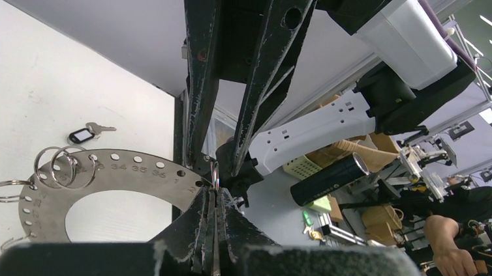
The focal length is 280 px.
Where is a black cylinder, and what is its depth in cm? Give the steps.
Location: (346, 169)
Endpoints: (292, 197), (363, 162)
Size in the image = √((363 - 292)² + (197 - 162)²) = 79 px
Physical size ≈ 21.6 cm
Distance from the camera = focal length × physical size / size in the image = 280 × 21.6 / 79 = 76.6 cm
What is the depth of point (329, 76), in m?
0.726
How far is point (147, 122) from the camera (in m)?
0.576
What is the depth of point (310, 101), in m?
0.774
